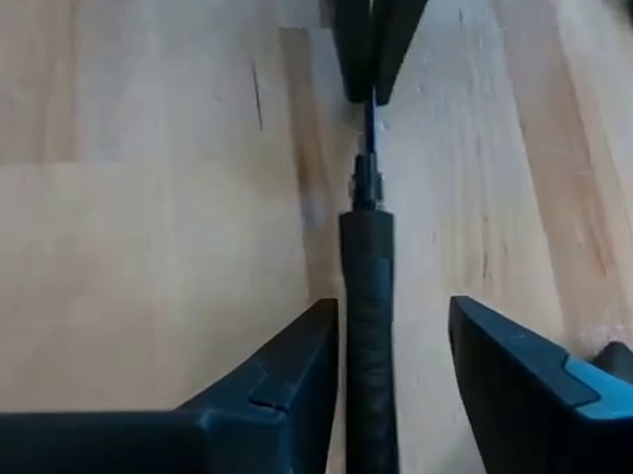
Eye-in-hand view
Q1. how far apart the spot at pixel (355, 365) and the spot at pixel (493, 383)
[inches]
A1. About 1.5 in, straight-line.

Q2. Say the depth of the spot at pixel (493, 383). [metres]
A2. Maybe 0.077 m.

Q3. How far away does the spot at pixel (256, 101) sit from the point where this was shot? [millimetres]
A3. Estimated at 149 mm.

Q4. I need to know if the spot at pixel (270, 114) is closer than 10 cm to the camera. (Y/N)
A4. N.

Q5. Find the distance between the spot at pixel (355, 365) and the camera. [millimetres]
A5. 109 mm.

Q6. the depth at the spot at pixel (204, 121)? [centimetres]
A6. Maybe 14.5 cm.

